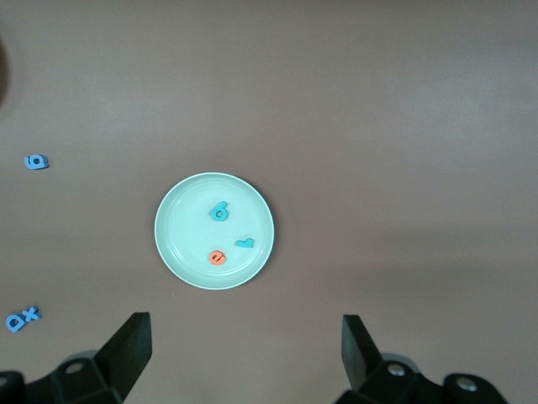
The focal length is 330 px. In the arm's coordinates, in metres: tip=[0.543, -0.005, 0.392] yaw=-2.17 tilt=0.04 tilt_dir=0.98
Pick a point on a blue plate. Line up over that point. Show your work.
Blue plate: pixel (197, 226)
Spot straight below the gripper: (270, 213)
Gap right in the picture ~ -0.126 m
Gap up in the picture ~ -0.025 m
Picture right, in the arm's axes = (cos(yaw), sin(yaw)) = (cos(-2.17), sin(-2.17)) = (-0.564, -0.826)
Picture up, in the arm's axes = (-sin(yaw), cos(yaw)) = (0.826, -0.564)
Move = gap right * picture right + gap up * picture up = -0.126 * (-0.564, -0.826) + (-0.025) * (0.826, -0.564) = (0.050, 0.118) m
Goal = tip + move = (0.543, -0.005) + (0.050, 0.118) = (0.593, 0.113) m
Distance to move = sqrt(0.050**2 + 0.118**2) = 0.128 m
Lined up before moving (within 0.02 m)? 0.128 >= 0.02, so no
